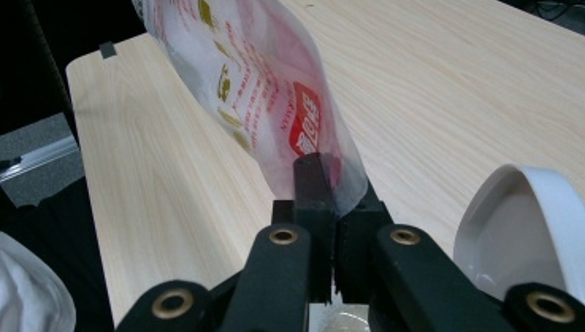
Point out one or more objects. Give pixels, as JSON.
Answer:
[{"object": "pouch", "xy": [252, 72]}]

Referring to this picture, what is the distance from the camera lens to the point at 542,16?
149.8cm

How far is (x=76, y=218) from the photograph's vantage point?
0.427 m

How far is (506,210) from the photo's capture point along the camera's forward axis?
0.128m

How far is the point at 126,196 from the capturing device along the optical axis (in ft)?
1.139

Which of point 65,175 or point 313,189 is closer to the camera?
point 313,189

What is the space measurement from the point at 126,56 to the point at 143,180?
260mm

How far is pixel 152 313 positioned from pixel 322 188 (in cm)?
4.9

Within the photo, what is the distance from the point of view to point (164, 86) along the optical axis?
458 millimetres

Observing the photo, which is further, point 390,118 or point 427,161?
point 390,118

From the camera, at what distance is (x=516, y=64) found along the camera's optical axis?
0.405 m

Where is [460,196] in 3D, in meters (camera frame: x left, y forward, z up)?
(-0.148, 0.303, -0.027)

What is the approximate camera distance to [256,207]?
1.051ft

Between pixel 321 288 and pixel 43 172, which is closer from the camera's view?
pixel 321 288

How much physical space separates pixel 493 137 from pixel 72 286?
46.7 cm

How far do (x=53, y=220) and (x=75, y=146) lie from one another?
39.36 inches

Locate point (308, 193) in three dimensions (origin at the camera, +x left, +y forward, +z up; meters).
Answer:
(-0.004, 0.088, -0.007)

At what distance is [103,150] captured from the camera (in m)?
0.393
